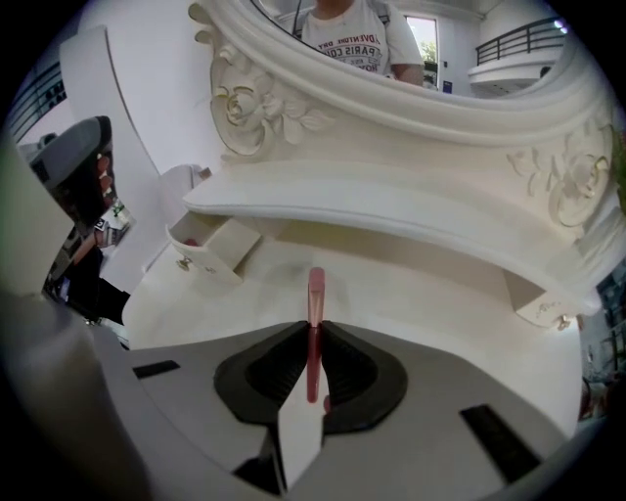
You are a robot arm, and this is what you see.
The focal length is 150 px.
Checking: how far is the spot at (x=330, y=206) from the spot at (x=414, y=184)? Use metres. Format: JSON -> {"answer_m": 0.104}
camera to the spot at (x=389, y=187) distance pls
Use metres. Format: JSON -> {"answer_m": 0.134}
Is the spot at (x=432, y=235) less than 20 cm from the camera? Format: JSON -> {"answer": true}
